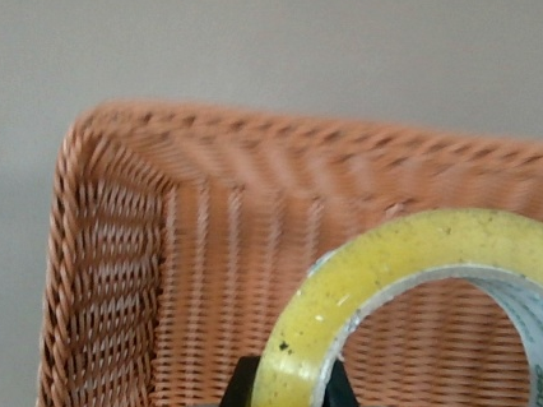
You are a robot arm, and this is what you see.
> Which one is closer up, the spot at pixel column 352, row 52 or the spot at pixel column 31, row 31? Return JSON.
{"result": "spot at pixel column 352, row 52"}
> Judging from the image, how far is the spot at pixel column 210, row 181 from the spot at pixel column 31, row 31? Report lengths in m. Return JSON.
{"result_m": 0.158}
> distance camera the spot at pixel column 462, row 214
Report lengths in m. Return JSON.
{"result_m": 0.126}
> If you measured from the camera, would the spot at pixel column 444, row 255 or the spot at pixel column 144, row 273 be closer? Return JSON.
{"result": "spot at pixel column 444, row 255"}
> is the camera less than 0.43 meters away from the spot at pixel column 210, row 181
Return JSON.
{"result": true}
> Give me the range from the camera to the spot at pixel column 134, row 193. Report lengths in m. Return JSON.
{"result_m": 0.295}
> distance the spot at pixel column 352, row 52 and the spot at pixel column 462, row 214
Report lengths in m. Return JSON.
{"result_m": 0.187}
